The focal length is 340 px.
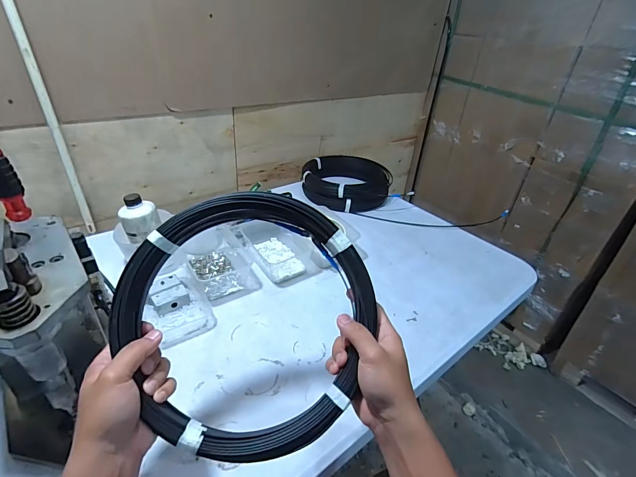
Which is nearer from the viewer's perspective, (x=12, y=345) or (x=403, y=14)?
(x=12, y=345)

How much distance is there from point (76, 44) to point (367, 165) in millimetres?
798

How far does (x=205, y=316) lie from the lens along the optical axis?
0.65 meters

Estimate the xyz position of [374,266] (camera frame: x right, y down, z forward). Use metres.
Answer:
(0.135, 0.068, 0.811)

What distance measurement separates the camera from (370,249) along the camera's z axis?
86.4cm

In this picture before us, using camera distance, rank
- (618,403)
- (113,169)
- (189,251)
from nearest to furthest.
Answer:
1. (189,251)
2. (113,169)
3. (618,403)

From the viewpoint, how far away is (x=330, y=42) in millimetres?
1121

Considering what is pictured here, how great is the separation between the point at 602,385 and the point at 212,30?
1806 mm

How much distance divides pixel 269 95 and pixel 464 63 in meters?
0.84

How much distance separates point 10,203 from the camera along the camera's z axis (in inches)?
19.15

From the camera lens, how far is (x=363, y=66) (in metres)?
1.25

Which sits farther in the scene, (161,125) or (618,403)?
(618,403)

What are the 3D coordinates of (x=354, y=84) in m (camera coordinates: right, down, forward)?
(0.138, -0.577, 1.273)

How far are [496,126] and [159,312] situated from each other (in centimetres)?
136.8

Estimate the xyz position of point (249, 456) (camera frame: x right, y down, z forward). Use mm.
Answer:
(-69, 220, 342)

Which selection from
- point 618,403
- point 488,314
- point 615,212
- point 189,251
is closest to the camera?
point 488,314

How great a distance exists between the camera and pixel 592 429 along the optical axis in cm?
120.6

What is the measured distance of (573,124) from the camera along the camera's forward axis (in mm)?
1146

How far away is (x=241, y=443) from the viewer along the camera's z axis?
342 mm

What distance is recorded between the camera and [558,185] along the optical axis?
48.66 inches

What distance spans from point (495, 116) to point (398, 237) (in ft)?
2.58

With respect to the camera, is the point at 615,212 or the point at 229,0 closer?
the point at 229,0

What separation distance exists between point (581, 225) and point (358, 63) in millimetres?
988
